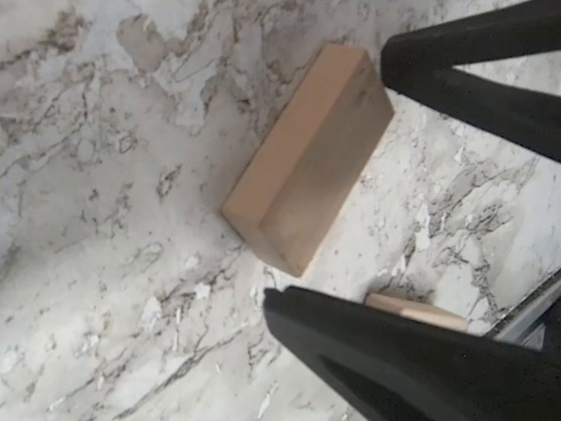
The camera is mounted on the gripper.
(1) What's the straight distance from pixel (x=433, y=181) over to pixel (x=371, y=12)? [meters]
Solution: ~0.081 meters
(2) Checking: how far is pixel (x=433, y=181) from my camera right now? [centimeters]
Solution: ~25.2 centimeters
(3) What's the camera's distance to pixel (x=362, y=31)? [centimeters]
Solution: ~19.1 centimeters
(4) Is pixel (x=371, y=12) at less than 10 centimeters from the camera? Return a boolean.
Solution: false
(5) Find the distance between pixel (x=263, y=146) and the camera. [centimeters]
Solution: ~15.9 centimeters
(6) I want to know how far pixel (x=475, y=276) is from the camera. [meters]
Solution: ~0.304 meters
